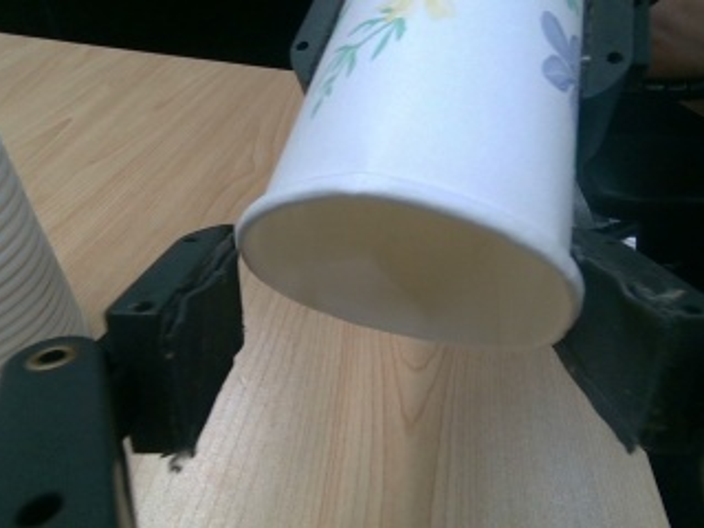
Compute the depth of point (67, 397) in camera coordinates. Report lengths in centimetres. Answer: 6.5
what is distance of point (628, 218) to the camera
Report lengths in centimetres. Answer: 31.3
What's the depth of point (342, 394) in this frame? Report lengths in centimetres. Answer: 20.9
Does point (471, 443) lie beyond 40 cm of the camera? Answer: no
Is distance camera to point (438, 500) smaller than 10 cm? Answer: no
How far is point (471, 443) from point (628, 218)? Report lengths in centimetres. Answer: 20.8
